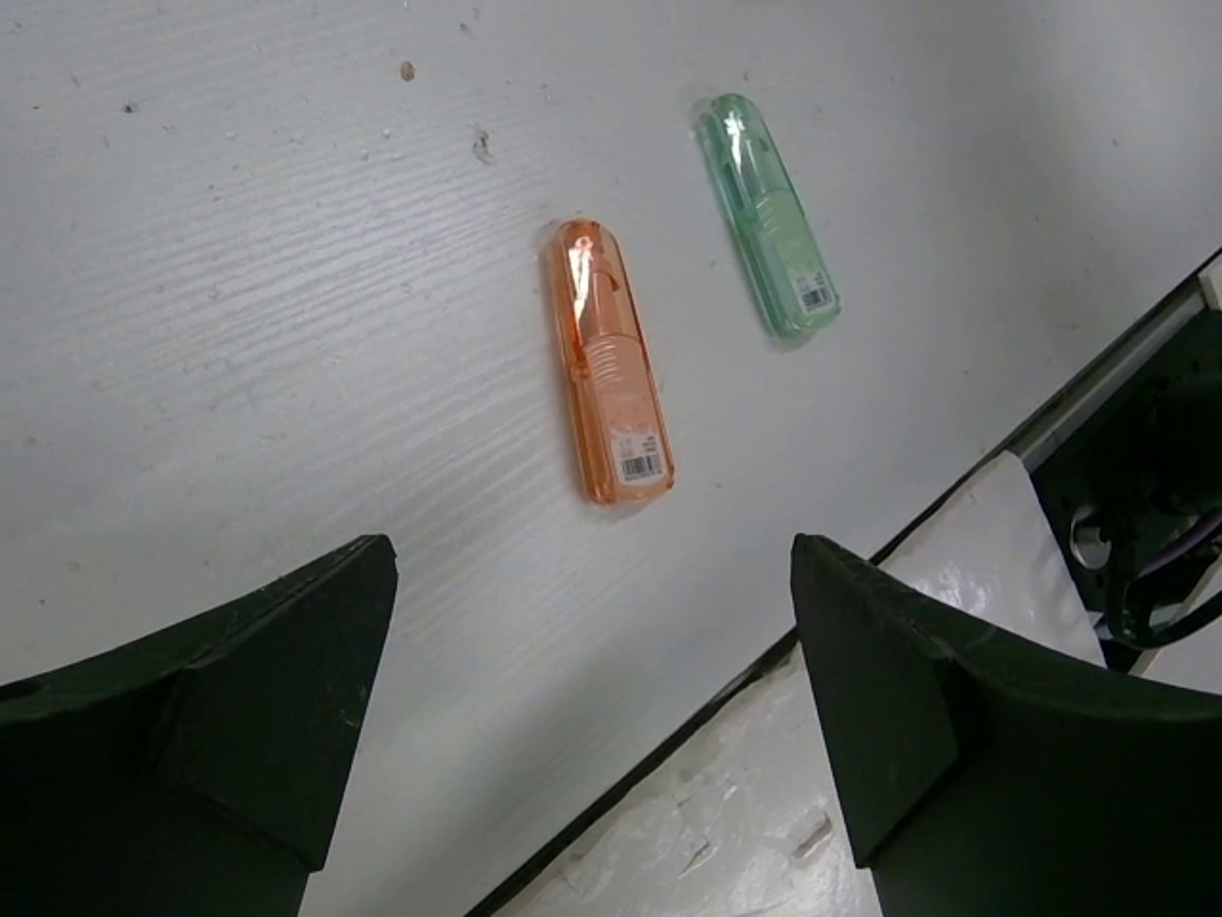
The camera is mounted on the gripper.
i wonder if the green stick at [768, 214] is wider than 4.2 centimetres No.
What depth would a depth sensor at the camera report for the orange stick at [611, 365]? No need to be exact. Say it as you would aloud. Twenty-two centimetres.
Could you tell me how long the orange stick at [611, 365] is in the real world? No need to be exact. Say it as you would aloud. Eight centimetres.
Measure the green stick at [768, 214] for me, longest side. No need to be exact. Say it as you would aloud. Nine centimetres.
